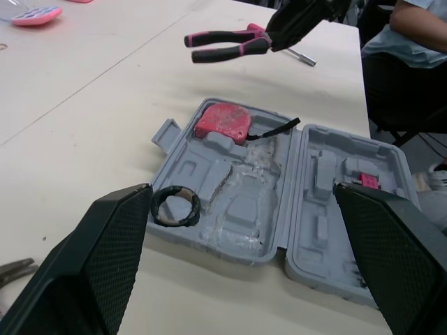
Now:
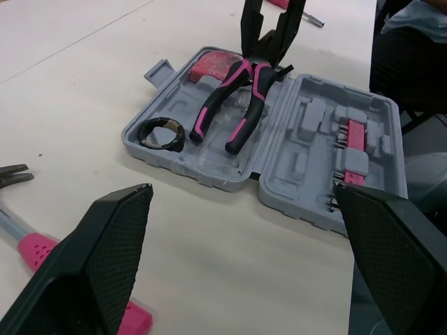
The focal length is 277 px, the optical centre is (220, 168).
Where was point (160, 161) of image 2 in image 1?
[179, 240]
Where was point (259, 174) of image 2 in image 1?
[285, 249]
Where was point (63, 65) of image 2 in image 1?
[59, 125]
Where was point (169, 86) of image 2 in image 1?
[177, 148]
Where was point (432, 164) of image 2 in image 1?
[438, 204]
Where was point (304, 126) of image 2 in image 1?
[320, 185]
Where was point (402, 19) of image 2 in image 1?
[378, 46]
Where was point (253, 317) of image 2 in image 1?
out of view
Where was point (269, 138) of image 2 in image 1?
[287, 201]
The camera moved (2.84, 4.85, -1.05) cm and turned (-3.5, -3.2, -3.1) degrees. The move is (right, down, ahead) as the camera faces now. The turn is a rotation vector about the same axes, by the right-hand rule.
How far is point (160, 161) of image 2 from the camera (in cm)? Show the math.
Same point in image 1: (179, 240)
Lens distortion: small
Without the rotation = (179, 240) rotated by (3.5, 3.2, 3.1) degrees = (192, 220)
Disparity in y = 220 - 161 = 59 px
Pixels from centre = 220 - 168 = 52 px
Depth = (focal length · move down - pixels from centre · move ahead) / disparity = (277 · 4.85 - 52 · (-1.05)) / 59 = (1343.45 - (-54.6)) / 59 = 1398.05 / 59 = 23.7 cm
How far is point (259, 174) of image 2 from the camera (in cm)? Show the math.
Same point in image 1: (285, 249)
Lens distortion: small
Without the rotation = (285, 249) rotated by (3.5, 3.2, 3.1) degrees = (296, 236)
Disparity in y = 236 - 174 = 62 px
Pixels from centre = 236 - 168 = 68 px
Depth = (focal length · move down - pixels from centre · move ahead) / disparity = (277 · 4.85 - 68 · (-1.05)) / 62 = (1343.45 - (-71.4)) / 62 = 1414.85 / 62 = 22.8 cm
